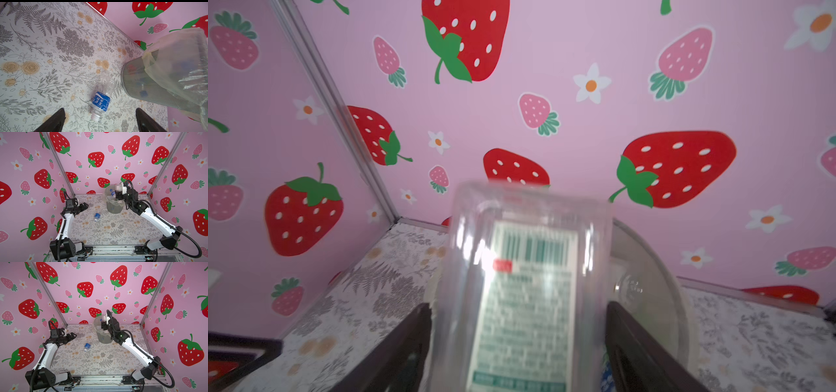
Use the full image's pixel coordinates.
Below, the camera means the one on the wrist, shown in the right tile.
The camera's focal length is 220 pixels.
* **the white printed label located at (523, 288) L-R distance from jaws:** 0.3 cm right
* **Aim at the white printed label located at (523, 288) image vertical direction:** up
